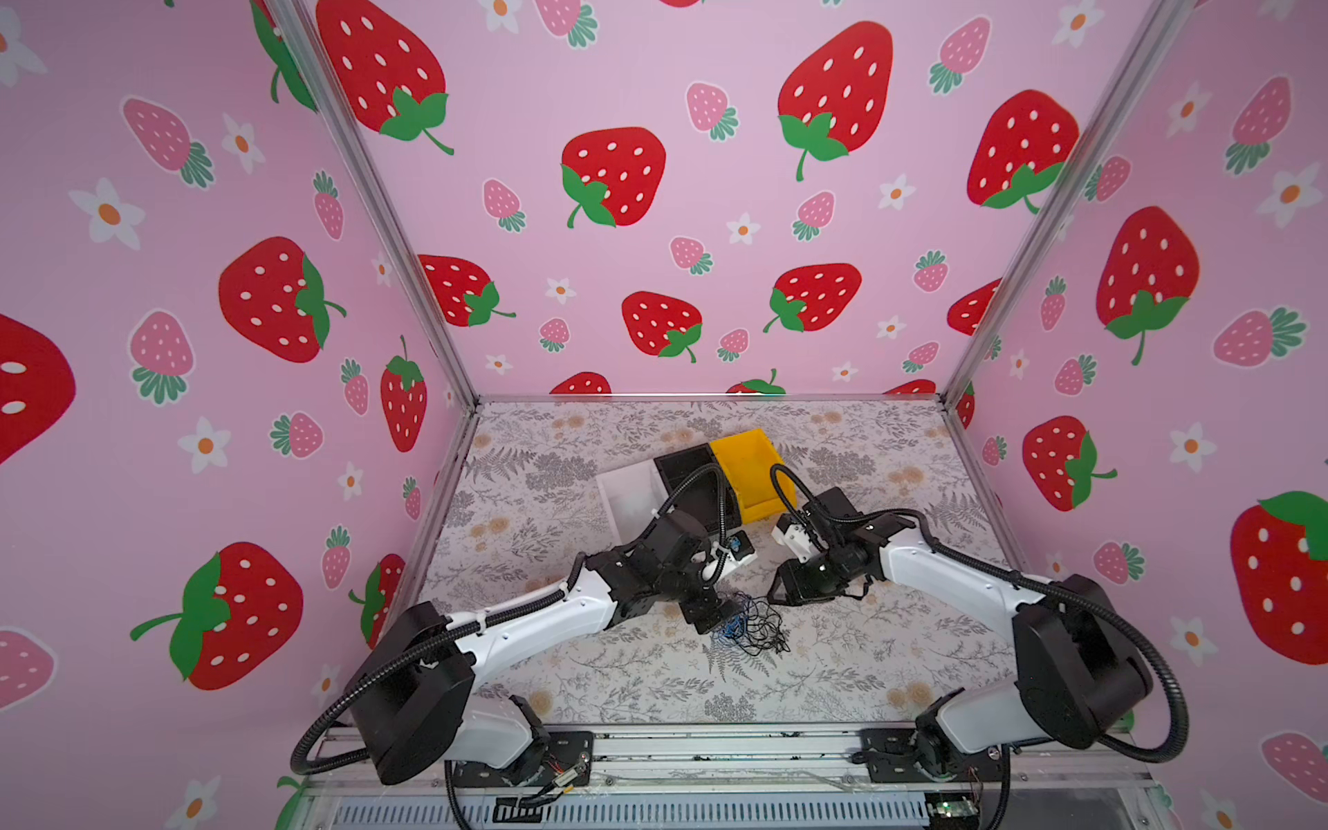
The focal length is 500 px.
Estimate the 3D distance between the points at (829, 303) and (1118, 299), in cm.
47.2
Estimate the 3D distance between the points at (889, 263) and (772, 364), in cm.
32.6
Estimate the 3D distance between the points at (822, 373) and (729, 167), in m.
0.538
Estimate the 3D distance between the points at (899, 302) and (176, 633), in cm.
126.0
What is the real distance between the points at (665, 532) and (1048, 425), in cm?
77.9
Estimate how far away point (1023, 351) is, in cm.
102.1
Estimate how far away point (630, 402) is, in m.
1.231
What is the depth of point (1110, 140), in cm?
80.5
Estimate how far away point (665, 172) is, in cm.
87.4
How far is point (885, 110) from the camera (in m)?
0.803
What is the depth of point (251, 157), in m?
0.651
